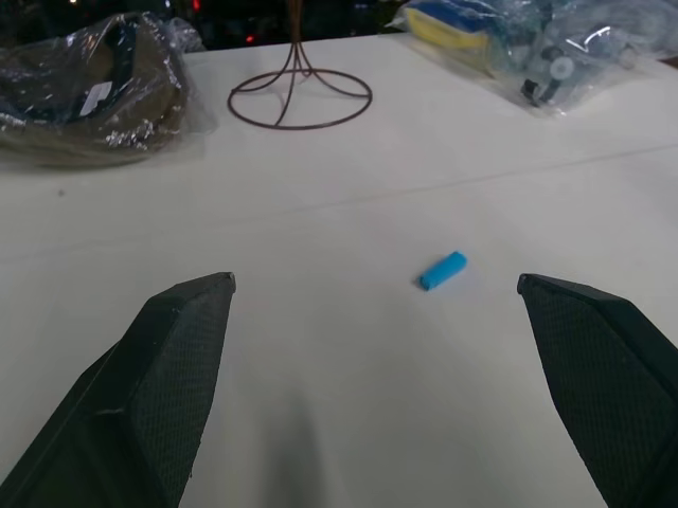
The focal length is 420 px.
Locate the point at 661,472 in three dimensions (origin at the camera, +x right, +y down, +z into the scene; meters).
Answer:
(0.047, 0.032, 0.061)

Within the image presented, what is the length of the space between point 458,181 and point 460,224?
0.058 m

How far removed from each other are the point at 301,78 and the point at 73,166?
0.877 ft

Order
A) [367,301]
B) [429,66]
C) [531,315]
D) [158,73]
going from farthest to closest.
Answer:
[429,66] > [158,73] > [367,301] > [531,315]

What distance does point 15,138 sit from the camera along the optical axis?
33.2cm

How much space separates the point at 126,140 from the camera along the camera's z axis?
13.55 inches

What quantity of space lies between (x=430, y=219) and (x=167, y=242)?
186 mm

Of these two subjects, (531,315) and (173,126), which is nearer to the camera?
(531,315)

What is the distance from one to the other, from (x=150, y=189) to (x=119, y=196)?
0.025m

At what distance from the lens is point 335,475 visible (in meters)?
0.173

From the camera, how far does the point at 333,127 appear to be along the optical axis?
409mm

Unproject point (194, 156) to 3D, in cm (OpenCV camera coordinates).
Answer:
(-13.2, -9.1, 37.8)

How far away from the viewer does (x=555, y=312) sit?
0.088 meters

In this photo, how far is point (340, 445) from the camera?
18.2 cm

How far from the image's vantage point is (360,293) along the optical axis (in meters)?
0.249

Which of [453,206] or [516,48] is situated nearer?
[453,206]

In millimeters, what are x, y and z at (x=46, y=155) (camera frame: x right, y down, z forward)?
(-247, -85, 346)

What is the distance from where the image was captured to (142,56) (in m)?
0.392

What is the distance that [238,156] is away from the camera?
1.231ft

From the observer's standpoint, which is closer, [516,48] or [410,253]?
[410,253]

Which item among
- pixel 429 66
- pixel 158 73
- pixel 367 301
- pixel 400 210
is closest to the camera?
pixel 367 301

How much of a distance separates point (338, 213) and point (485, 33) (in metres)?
0.328

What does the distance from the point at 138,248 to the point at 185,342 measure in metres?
0.242
